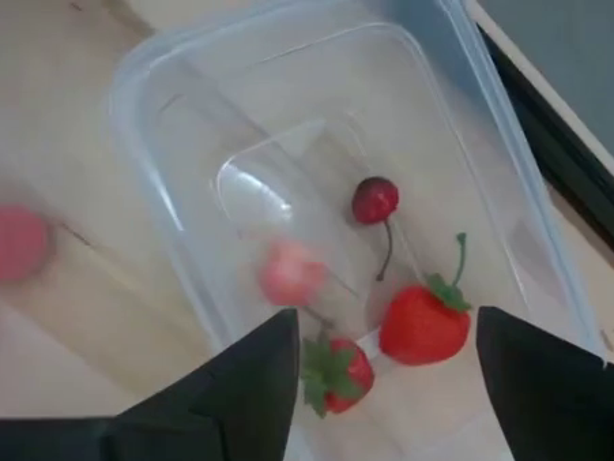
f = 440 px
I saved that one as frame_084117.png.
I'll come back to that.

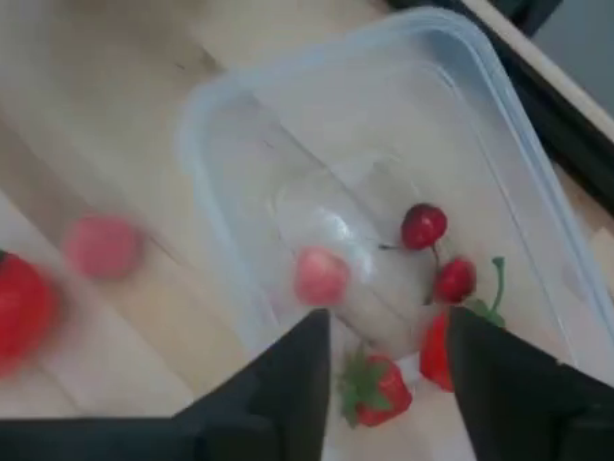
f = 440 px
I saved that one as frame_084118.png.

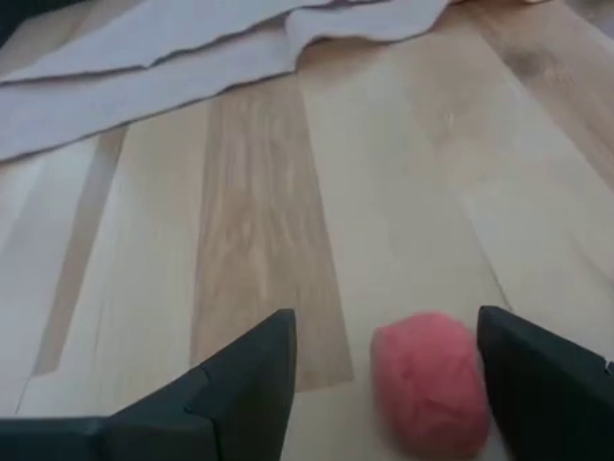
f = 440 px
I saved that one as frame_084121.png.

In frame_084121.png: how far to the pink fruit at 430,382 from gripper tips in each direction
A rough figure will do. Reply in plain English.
1 cm right, 0 cm down and 2 cm back from the fingertips.
